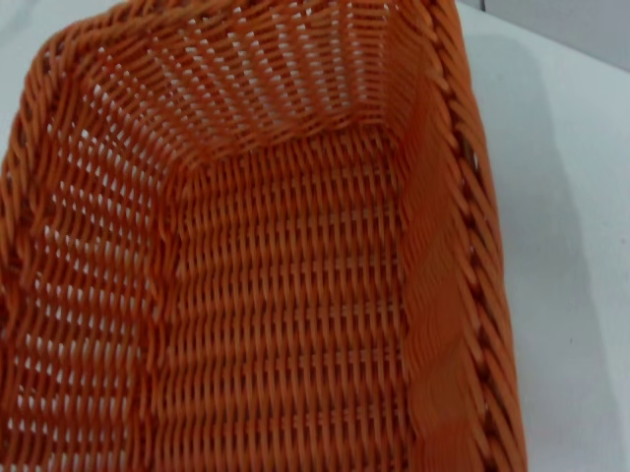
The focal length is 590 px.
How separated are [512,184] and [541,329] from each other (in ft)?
0.221

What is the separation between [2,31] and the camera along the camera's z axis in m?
0.418

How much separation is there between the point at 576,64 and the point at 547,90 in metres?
0.019

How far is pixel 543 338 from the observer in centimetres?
24.1

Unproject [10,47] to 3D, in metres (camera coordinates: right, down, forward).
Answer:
(-0.212, -0.129, 0.408)

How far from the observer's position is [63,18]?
0.402m

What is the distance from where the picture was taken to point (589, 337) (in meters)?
0.236

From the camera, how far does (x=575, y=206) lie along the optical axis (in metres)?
0.257

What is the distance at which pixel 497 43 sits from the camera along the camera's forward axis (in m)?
0.304

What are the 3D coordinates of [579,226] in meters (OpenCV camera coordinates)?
(0.109, -0.005, 0.253)

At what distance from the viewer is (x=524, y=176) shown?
27.0 cm

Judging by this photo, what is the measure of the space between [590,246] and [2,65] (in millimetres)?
379

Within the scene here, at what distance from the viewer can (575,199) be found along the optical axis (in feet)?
0.848

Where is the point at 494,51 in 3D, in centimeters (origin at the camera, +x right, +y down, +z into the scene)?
(8.7, -9.4, 30.2)

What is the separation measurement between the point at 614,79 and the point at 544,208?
7.3cm

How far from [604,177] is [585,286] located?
5.0 centimetres

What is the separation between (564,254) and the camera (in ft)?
0.823
